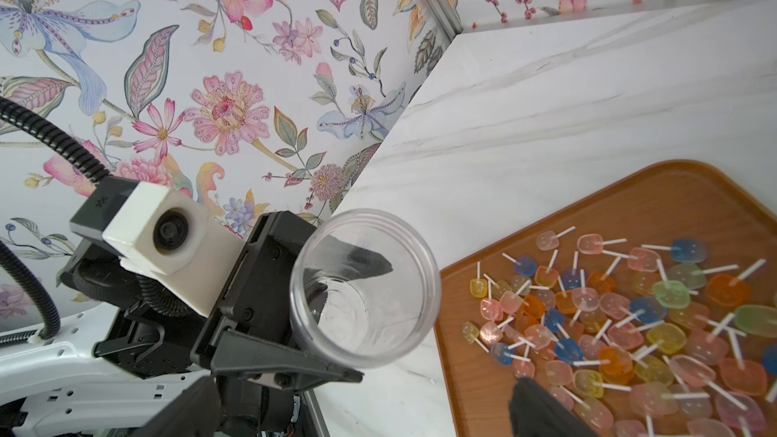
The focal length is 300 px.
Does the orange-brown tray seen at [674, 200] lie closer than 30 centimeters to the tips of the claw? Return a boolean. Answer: false
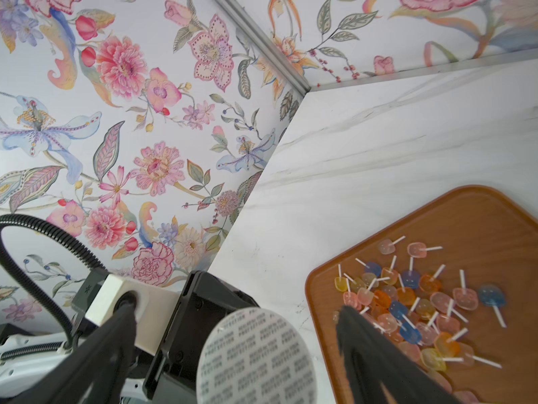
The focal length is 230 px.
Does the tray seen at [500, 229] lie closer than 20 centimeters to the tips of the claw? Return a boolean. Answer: false
